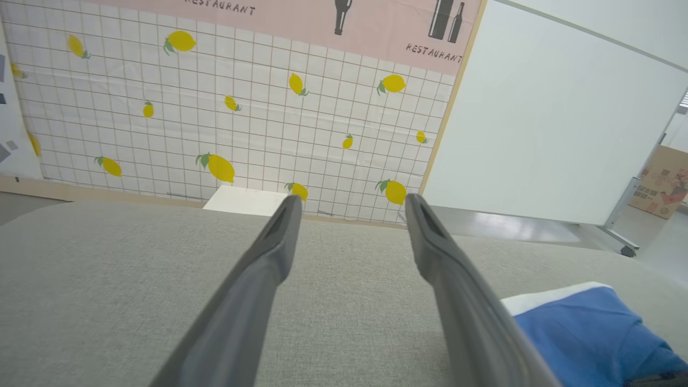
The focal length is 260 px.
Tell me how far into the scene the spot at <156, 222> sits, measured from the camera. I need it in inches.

about 13.0 in

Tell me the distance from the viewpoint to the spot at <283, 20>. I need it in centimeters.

about 67.8 cm

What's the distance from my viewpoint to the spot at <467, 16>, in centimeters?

about 71.4 cm

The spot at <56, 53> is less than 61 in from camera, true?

yep

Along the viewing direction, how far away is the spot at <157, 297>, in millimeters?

about 227 mm

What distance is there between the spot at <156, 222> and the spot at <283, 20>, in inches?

about 23.4 in

